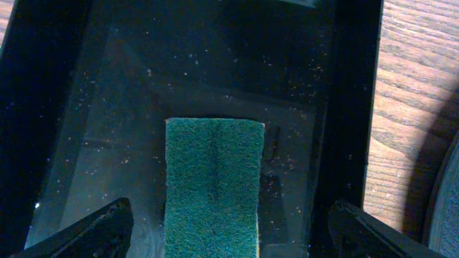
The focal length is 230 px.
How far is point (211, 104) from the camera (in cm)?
15.4
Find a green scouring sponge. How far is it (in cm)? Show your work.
Pixel: (214, 146)
Endpoints: (167, 187), (258, 188)
Span in pixels = sqrt((258 - 167)^2 + (188 - 187)^2) = 91 px
Real span ≈ 5.4 cm
Distance = focal length * real span / span in pixels = 230 * 5.4 / 91 = 13.6 cm
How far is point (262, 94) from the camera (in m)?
0.156
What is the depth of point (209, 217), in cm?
13.4
